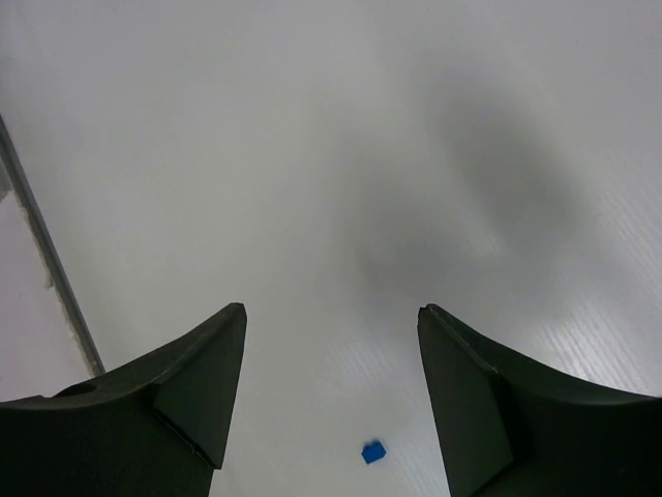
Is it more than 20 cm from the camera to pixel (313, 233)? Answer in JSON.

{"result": true}

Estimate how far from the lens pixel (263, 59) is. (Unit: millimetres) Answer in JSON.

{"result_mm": 329}

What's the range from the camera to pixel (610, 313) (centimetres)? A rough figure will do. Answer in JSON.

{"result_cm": 24}

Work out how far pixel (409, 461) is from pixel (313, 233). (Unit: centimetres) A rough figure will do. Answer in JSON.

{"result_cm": 18}

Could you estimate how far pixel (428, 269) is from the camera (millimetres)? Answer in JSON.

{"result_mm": 285}

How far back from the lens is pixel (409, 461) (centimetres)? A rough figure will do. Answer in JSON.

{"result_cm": 30}

